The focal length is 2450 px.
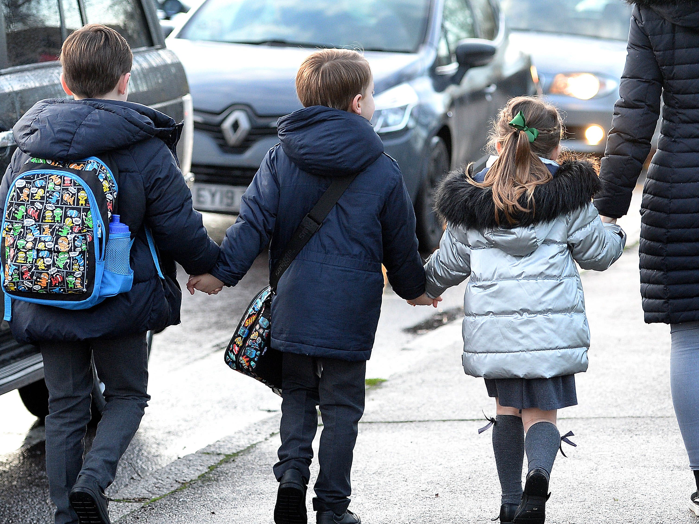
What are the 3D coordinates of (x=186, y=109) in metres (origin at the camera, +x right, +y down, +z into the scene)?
(-0.72, -0.68, 10.86)

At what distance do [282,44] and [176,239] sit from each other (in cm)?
957

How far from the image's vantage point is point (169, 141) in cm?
706

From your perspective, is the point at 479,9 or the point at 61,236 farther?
the point at 479,9

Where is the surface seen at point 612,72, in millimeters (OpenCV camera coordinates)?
(2285, -1644, 21248)

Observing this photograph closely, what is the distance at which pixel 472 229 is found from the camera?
7.06m

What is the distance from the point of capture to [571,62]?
855 inches

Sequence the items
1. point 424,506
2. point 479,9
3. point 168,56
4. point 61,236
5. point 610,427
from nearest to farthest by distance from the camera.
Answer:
1. point 61,236
2. point 424,506
3. point 610,427
4. point 168,56
5. point 479,9

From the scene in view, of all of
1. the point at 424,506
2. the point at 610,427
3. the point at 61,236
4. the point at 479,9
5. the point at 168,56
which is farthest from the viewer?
the point at 479,9

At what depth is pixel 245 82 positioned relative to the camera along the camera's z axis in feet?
49.6

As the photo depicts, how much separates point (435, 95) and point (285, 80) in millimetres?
1247

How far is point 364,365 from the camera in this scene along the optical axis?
24.1 feet

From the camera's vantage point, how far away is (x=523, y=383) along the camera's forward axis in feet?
23.2

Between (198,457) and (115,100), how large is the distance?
227 centimetres

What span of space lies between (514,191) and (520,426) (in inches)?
30.3

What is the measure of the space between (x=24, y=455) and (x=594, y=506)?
2541 millimetres

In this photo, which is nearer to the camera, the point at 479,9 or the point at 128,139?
the point at 128,139

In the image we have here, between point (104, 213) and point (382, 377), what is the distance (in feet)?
14.4

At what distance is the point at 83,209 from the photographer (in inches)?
257

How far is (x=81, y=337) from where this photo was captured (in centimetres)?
671

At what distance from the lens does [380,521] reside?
298 inches

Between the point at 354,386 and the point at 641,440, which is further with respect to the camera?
the point at 641,440

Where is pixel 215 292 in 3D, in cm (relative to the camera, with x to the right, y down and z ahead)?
(-40, 9, 730)
